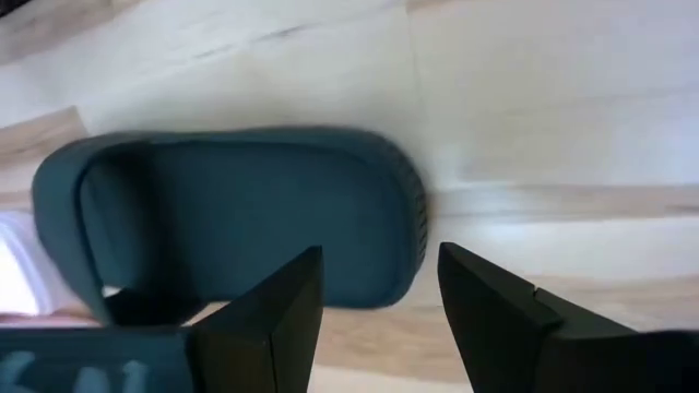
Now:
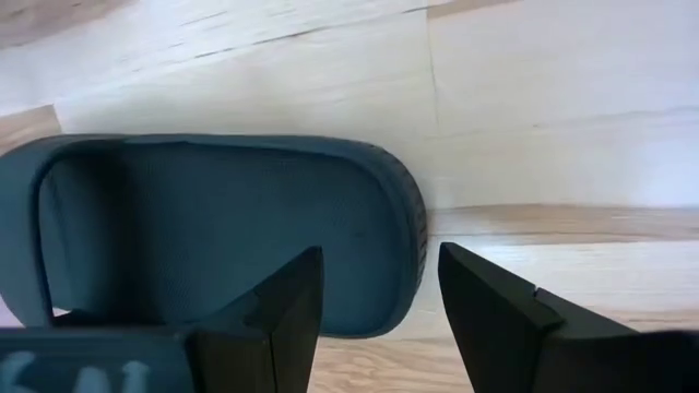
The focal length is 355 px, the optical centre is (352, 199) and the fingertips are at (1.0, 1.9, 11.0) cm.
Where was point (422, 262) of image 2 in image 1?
[423, 241]
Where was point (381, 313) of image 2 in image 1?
[385, 289]
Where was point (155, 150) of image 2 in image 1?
[177, 148]
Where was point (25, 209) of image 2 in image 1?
[70, 211]
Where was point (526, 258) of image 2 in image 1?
[526, 234]
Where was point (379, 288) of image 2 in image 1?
[380, 267]
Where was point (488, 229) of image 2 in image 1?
[488, 208]
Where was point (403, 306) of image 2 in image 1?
[405, 283]
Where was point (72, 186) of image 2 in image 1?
[108, 184]
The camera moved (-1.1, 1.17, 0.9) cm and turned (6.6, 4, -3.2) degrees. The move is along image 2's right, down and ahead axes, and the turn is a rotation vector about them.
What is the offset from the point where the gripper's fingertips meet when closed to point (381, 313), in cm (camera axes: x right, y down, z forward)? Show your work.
In image 1: (385, 289)
Lens distortion: small
Without the rotation = (385, 289) rotated by (-6.6, -4, 3.2) degrees = (354, 335)
Disparity in x = 354 - 381 = -27 px
Pixels from centre = 354 - 352 = 2 px
Depth = (focal length · move right - pixels from centre · move ahead) / disparity = (355 · (-1.1) - 2 · 0.9) / (-27) = (-390.5 - 1.8) / (-27) = -392.3 / (-27) = 14.5 cm
Right of the camera = (x - centre x) · depth / focal length = (381 - 352) · 14.5 / 355 = 1.2 cm
Down from the camera = (y - centre y) · depth / focal length = (313 - 199) · 14.5 / 355 = 4.7 cm
Offset = (right, down, depth) - fingertips = (1.2, 4.7, 14.5) - (1.0, 1.9, 11.0) = (0.2, 2.8, 3.5) cm
If I closed now, would that point be between the fingertips? no
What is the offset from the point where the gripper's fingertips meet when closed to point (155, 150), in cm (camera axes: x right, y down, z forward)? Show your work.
In image 1: (177, 148)
Lens distortion: small
Without the rotation = (177, 148) rotated by (-6.6, -4, 3.2) degrees = (149, 177)
Disparity in y = 177 - 150 = 27 px
Pixels from centre = 177 - 199 = -22 px
Depth = (focal length · move down - pixels from centre · move ahead) / disparity = (355 · 1.17 - (-22) · 0.9) / 27 = (415.35 - (-19.8)) / 27 = 435.15 / 27 = 16.1 cm
Right of the camera = (x - centre x) · depth / focal length = (155 - 352) · 16.1 / 355 = -8.9 cm
Down from the camera = (y - centre y) · depth / focal length = (150 - 199) · 16.1 / 355 = -2.2 cm
Offset = (right, down, depth) - fingertips = (-8.9, -2.2, 16.1) - (1.0, 1.9, 11.0) = (-9.9, -4.1, 5.1) cm
If I closed now, would that point be between the fingertips? no
